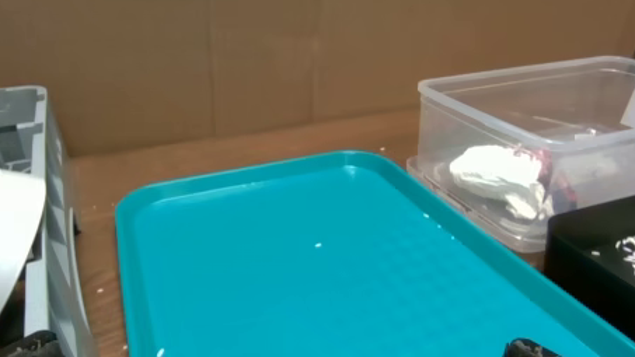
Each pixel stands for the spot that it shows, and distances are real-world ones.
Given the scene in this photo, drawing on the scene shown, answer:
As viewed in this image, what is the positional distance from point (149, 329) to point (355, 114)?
48.4 cm

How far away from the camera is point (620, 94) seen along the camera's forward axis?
60.9 cm

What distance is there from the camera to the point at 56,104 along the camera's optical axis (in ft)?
1.74

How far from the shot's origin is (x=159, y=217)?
43.4cm

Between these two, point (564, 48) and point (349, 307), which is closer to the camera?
point (349, 307)

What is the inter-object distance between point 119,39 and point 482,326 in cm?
48.4

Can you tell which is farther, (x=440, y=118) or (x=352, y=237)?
(x=440, y=118)

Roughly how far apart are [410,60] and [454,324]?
1.553ft

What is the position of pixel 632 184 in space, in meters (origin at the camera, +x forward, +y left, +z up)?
(0.428, -0.283, -0.005)

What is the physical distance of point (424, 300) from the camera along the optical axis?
349 mm

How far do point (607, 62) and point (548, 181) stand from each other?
32.8 cm

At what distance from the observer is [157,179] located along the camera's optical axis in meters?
0.51

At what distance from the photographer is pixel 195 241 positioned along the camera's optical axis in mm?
404

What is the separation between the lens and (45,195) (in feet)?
0.85

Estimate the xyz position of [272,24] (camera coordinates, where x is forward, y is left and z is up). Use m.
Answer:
(0.593, 0.059, 0.199)

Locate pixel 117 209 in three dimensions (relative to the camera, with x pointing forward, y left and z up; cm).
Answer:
(41.7, 19.0, -2.9)

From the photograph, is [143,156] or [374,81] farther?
[374,81]

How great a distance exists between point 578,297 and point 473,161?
0.487 ft

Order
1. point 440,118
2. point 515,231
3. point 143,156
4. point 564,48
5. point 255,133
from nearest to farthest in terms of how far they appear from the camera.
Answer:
point 515,231 < point 440,118 < point 143,156 < point 255,133 < point 564,48

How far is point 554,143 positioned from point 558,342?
149 millimetres

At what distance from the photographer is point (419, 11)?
0.68 m

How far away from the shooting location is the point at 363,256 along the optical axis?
0.39m

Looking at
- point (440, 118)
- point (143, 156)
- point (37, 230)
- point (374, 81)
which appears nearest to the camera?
point (37, 230)
